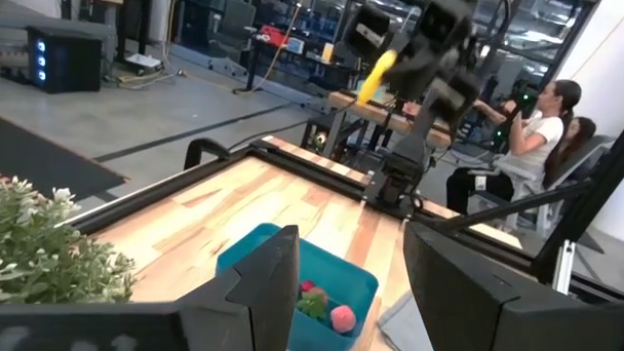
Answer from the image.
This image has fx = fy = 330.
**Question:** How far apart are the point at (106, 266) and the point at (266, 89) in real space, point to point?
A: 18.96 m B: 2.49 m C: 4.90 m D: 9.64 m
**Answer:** C

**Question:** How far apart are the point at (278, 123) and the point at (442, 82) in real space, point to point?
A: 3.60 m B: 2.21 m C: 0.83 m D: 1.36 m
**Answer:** A

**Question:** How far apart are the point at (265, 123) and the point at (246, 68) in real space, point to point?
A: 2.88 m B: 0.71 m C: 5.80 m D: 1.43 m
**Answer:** D

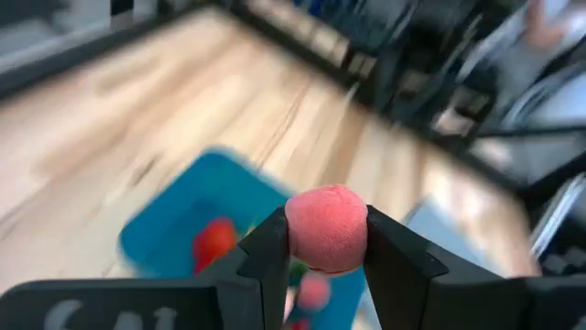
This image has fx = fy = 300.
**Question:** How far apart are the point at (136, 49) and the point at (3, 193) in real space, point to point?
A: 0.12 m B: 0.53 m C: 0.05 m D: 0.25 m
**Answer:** D

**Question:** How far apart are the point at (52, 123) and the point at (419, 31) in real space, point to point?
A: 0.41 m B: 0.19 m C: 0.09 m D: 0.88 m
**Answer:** A

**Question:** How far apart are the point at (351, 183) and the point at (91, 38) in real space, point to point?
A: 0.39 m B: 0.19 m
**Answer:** A

